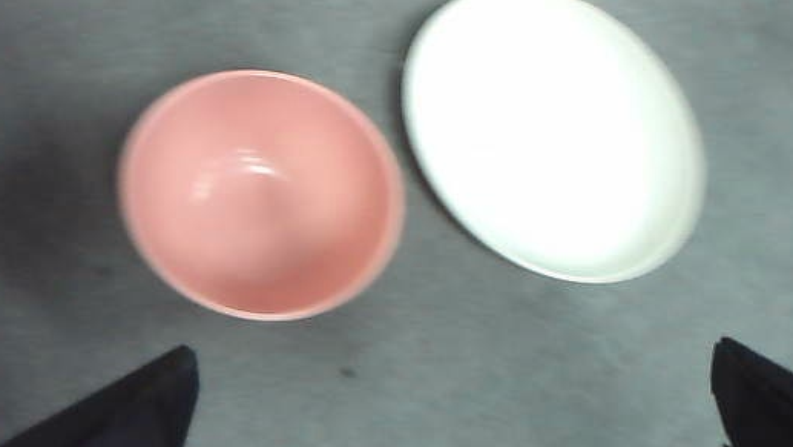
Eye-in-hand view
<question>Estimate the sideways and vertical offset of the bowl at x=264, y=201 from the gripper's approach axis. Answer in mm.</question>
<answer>left by 102, then down by 61</answer>
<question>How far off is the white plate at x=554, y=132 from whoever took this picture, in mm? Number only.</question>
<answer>452</answer>
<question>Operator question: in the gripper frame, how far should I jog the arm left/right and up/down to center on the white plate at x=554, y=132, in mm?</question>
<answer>right by 62, then down by 50</answer>
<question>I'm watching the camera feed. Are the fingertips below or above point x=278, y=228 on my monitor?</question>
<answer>below</answer>
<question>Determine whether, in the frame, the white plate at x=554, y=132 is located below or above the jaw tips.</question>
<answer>above</answer>
